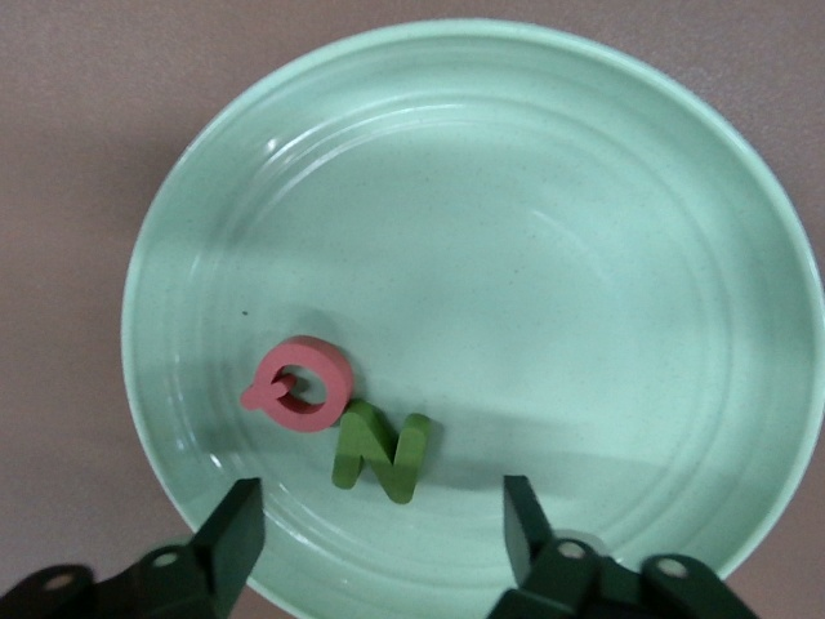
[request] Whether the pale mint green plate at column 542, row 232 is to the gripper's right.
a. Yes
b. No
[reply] a
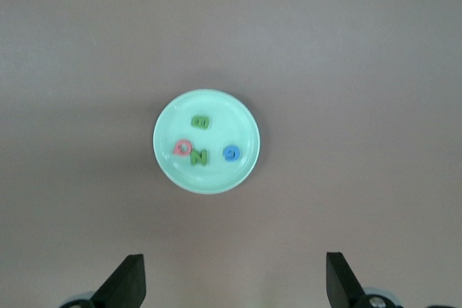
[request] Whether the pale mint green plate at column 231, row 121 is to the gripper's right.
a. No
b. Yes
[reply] a
